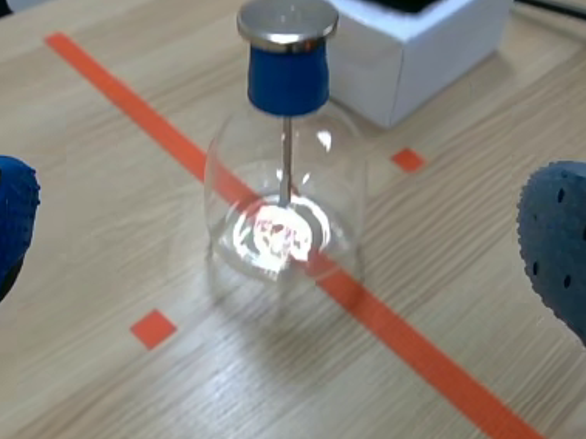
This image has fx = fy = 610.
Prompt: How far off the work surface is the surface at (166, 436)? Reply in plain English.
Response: The surface at (166, 436) is 0.000 meters above the work surface.

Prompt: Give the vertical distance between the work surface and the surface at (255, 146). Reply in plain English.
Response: The surface at (255, 146) is 0.091 meters above the work surface.

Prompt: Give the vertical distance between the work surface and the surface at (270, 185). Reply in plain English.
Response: Measured up from the work surface, the surface at (270, 185) is at 0.078 meters.

